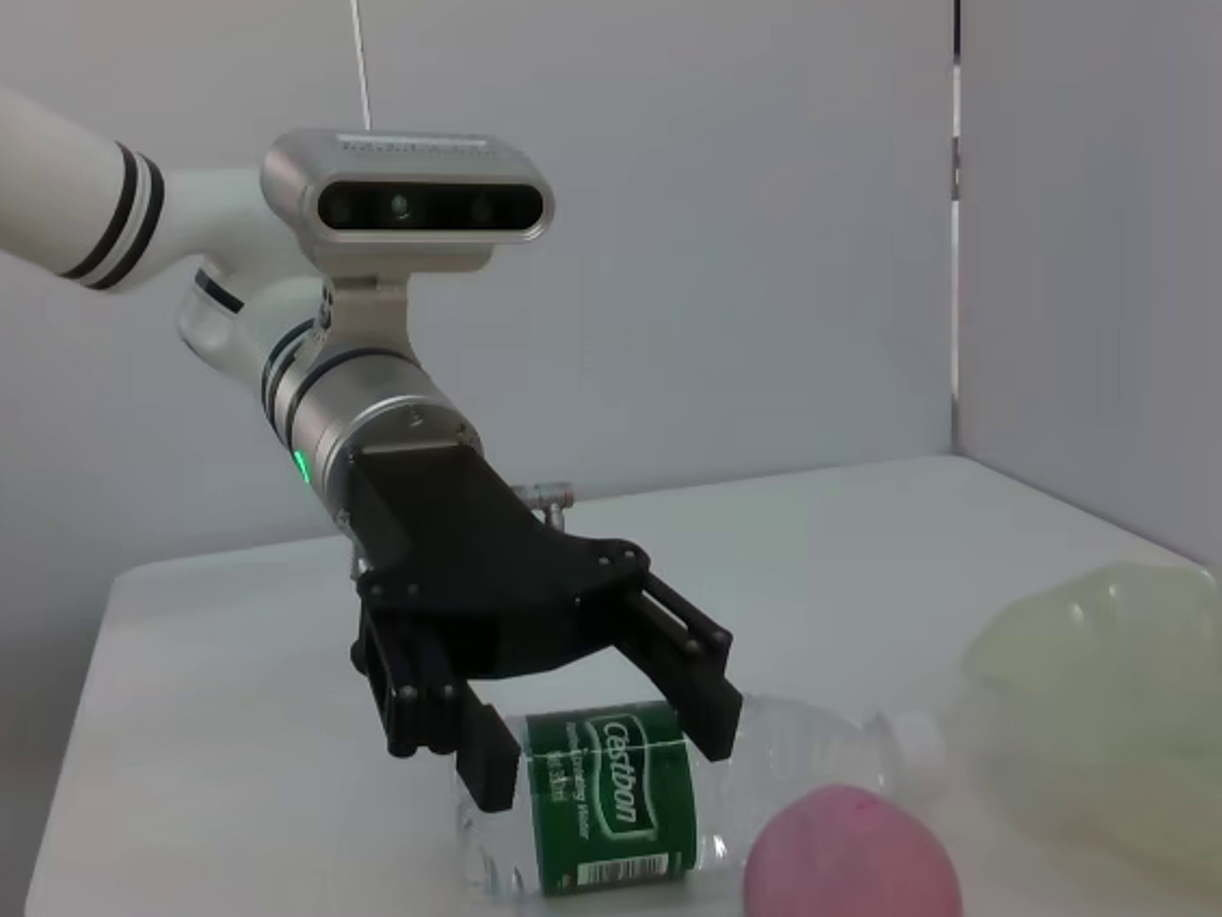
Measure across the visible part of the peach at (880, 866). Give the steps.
Actual size ≈ 6.5 cm
Opposite edges: (747, 866), (952, 866)
Apparent size = 952 - 747 = 205 px
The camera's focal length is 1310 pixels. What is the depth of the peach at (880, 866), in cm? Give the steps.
Depth = focal length × actual size / apparent size = 1310 × 6.5 / 205 = 41.5 cm
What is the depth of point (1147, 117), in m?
0.714
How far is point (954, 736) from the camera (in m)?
0.556
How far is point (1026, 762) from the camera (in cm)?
52.7
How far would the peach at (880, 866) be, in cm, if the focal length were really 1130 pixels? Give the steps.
Depth = focal length × actual size / apparent size = 1130 × 6.5 / 205 = 35.8 cm
